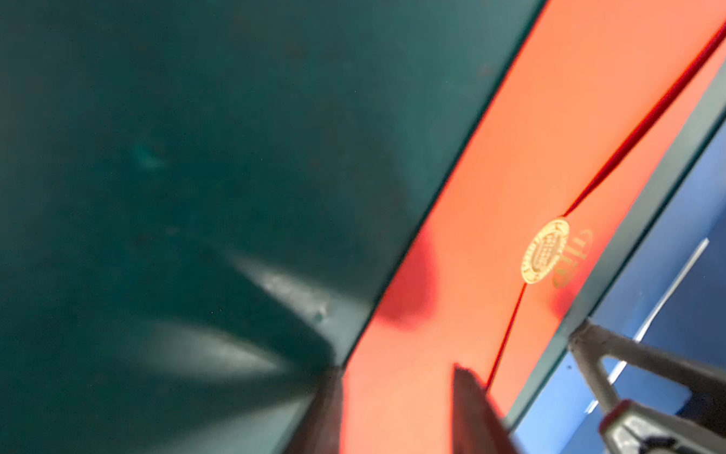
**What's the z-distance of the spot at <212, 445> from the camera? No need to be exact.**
9 centimeters

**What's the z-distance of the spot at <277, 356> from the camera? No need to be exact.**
9 centimeters

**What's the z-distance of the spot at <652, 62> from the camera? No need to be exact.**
11 centimeters

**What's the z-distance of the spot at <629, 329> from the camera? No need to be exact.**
22 centimeters

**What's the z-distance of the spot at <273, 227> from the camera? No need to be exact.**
7 centimeters

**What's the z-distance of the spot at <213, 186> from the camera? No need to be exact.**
6 centimeters

